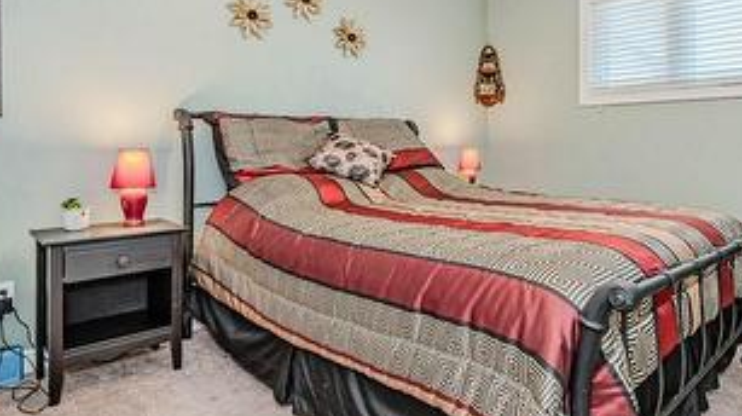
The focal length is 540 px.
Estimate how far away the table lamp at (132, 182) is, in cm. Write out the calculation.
Endpoints: (132, 148), (132, 225)
Real size ≈ 35.4 cm
Apparent size = 225 - 148 = 77 px
Depth = focal length · real size / apparent size = 540 · 35.4 / 77 = 248.3 cm
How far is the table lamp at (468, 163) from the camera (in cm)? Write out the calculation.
Endpoints: (469, 146), (469, 182)
Real size ≈ 28.9 cm
Apparent size = 182 - 146 = 36 px
Depth = focal length · real size / apparent size = 540 · 28.9 / 36 = 433.5 cm
